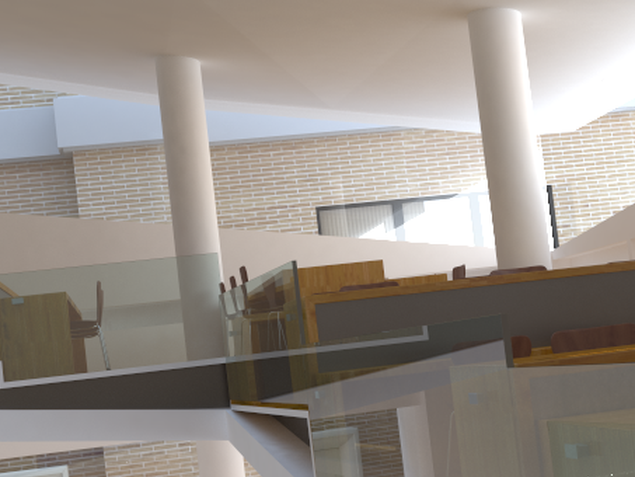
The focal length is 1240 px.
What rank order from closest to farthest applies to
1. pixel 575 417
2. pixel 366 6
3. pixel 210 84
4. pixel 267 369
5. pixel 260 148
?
1. pixel 575 417
2. pixel 267 369
3. pixel 366 6
4. pixel 210 84
5. pixel 260 148

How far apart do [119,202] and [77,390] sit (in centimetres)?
488

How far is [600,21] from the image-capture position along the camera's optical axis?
1028 cm

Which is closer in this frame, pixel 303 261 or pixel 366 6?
pixel 366 6

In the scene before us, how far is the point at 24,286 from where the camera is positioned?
8.89m

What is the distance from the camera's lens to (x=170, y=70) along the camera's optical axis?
1187 cm

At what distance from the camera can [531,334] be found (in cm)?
678

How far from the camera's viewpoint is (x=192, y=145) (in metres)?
11.8

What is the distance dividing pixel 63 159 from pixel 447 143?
14.3 feet

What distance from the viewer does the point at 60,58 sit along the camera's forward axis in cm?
1258

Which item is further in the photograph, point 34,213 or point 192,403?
point 34,213

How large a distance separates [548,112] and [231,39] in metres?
4.31

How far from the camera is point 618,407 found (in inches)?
122

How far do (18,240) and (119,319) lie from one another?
4717 millimetres

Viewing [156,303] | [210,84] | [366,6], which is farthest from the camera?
[210,84]

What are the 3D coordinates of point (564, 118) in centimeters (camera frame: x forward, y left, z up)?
(1374, -272, 132)

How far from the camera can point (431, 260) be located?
45.8 feet

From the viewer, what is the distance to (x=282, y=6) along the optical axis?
32.7 ft

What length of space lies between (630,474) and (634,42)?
8.41 m

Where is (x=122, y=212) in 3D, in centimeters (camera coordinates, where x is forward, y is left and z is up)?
(1374, 215, 28)

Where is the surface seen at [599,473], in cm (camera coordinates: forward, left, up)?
(325, -74, -62)

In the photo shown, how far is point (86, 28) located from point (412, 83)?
3.35 m

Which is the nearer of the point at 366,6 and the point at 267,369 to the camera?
the point at 267,369
